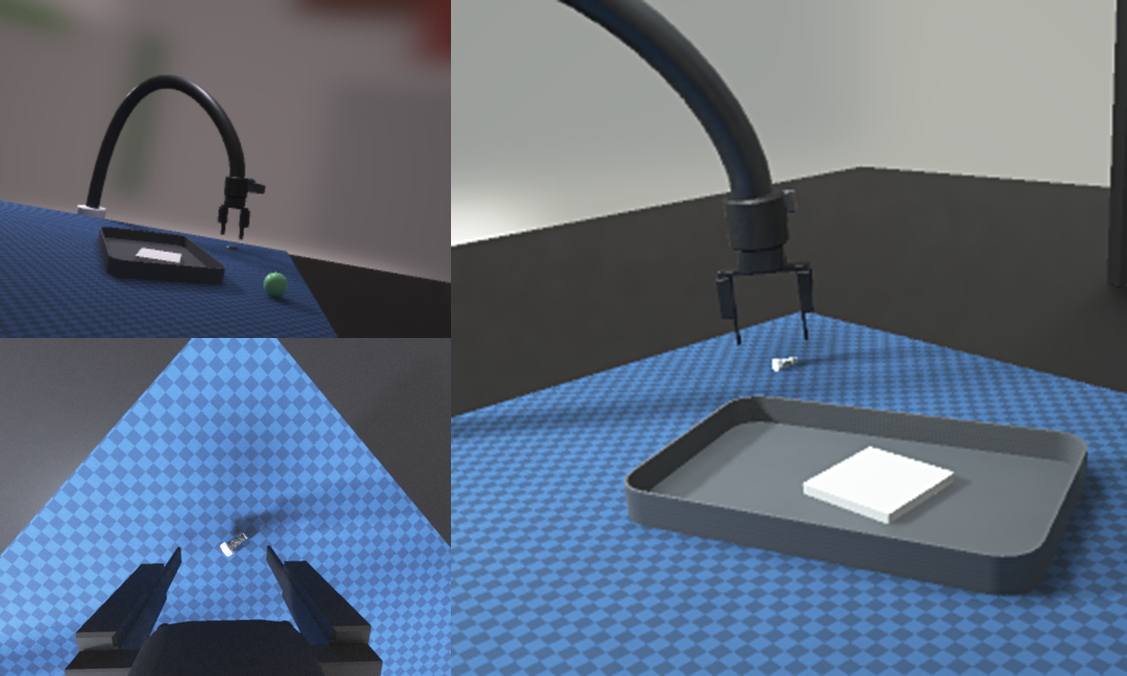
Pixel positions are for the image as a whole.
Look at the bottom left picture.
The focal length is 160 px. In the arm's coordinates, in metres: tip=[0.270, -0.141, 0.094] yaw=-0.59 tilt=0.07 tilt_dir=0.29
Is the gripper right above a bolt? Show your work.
Bolt: pixel (232, 544)
Spot straight below the gripper: (222, 541)
Gap right in the image ~ 0.010 m
Gap up in the image ~ -0.001 m
Image right, in the arm's axes = (cos(yaw), sin(yaw)) = (cos(-0.59), sin(-0.59)) = (0.831, -0.556)
Image up, in the arm's axes = (-sin(yaw), cos(yaw)) = (0.556, 0.831)
Move = gap right * image right + gap up * image up = 0.010 * (0.831, -0.556) + (-0.001) * (0.556, 0.831) = (0.008, -0.006) m
Goal = tip + move = (0.270, -0.141) + (0.008, -0.006) = (0.278, -0.147) m
Distance to move = sqrt(0.008**2 + (-0.006)**2) = 0.010 m
Lined up (within 0.02 m)? 0.010 < 0.02, so yes
